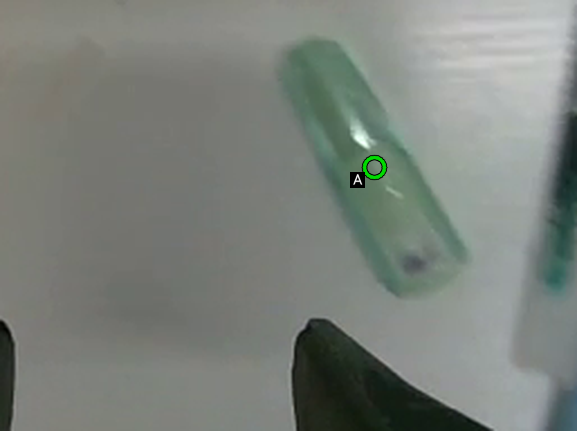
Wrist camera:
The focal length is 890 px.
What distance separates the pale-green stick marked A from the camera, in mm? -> Looks like 268 millimetres.
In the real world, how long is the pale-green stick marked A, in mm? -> I'd say 86 millimetres.
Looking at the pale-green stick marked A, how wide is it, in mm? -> Something like 25 millimetres.
